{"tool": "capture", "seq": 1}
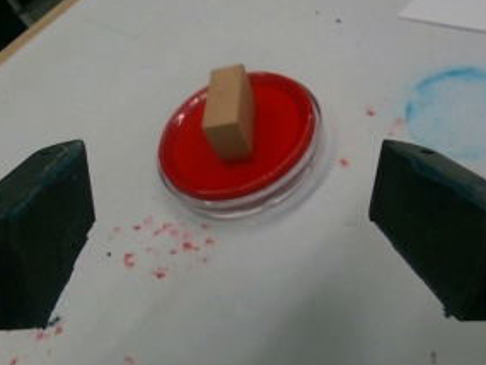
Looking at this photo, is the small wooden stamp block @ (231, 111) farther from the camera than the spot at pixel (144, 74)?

No

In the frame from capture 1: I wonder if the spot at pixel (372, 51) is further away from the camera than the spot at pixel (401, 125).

Yes

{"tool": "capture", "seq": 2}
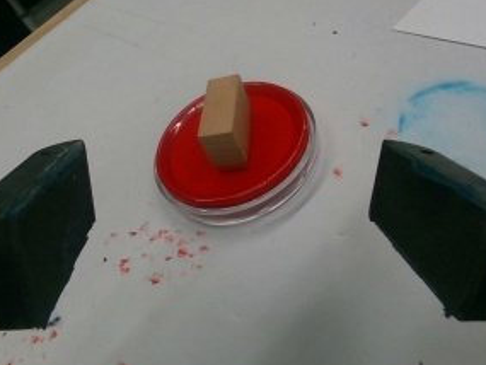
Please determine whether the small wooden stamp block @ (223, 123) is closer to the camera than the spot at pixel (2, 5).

Yes

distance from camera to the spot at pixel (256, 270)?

Looks like 14.9 cm.

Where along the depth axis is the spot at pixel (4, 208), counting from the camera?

6.5 cm, roughly.

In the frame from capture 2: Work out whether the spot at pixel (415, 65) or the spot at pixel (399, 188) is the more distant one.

Farther: the spot at pixel (415, 65)

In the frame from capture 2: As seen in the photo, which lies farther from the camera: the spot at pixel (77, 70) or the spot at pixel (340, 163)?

The spot at pixel (77, 70) sits farther back.

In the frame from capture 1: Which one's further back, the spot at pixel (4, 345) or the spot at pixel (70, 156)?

Farther: the spot at pixel (4, 345)

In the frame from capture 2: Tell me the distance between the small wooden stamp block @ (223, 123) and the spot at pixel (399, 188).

7.5 cm

